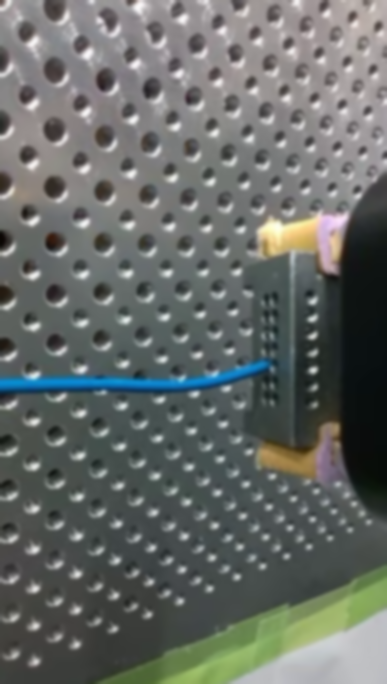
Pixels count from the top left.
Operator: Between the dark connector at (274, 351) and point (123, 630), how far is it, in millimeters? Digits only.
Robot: 222
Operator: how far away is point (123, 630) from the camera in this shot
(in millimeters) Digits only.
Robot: 279
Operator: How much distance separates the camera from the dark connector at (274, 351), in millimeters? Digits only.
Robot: 120
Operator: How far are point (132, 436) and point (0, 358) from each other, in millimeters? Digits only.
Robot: 73
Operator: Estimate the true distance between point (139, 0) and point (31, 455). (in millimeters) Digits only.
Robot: 182
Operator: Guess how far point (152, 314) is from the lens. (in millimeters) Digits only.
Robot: 245
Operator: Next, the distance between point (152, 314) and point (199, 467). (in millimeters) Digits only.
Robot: 89
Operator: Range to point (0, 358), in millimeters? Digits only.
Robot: 211
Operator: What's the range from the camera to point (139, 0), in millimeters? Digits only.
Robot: 211
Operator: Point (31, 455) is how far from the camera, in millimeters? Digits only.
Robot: 228
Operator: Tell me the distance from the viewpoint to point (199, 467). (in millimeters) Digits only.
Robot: 283
